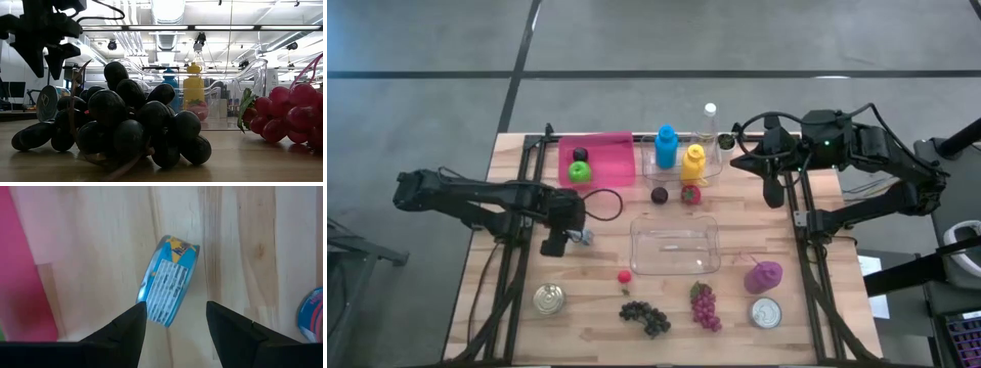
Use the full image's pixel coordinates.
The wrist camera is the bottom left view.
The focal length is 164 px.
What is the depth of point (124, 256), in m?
0.21
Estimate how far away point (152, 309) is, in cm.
12.6
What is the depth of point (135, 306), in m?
0.10
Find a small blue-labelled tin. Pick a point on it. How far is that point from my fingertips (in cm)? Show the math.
Where the fingertips would meet: at (177, 307), depth ≈ 11.0 cm
Small blue-labelled tin: at (169, 282), depth ≈ 12.3 cm
Ahead = object depth - fingertip depth = 12.3 - 11.0 = 1.3 cm
Right of the fingertips ≈ -0.5 cm
Down from the fingertips ≈ -1.6 cm
Straight-line distance = √(ahead² + right² + down²) = √(1.3² + (-0.5)² + (-1.6)²) = 2.1 cm
